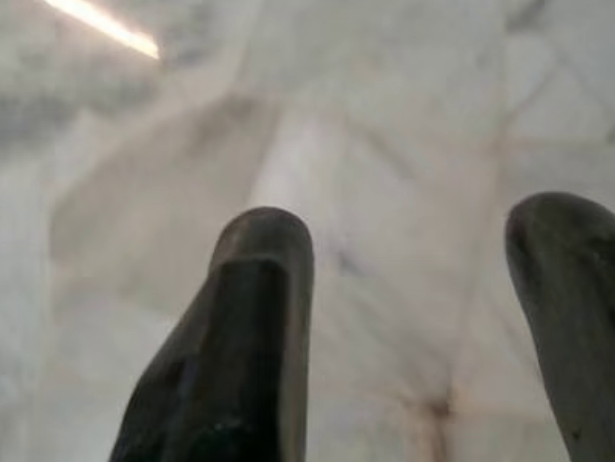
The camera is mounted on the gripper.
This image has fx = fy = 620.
| closer to camera (the spot at 450,357 vs the spot at 508,136) | The spot at 450,357. |
| depth reading for the spot at 156,156 | 88.4 centimeters. |
| distance from camera to the spot at 112,126 | 90.8 centimeters. |
| the spot at 380,172 depth from viewpoint | 85.2 centimeters. |
| camera depth of the spot at 358,237 | 81.8 centimeters. |
| sensor-to-spot at 545,181 distance | 83.3 centimeters. |
| true distance the spot at 358,237 to the spot at 380,172 | 10.2 centimeters. |
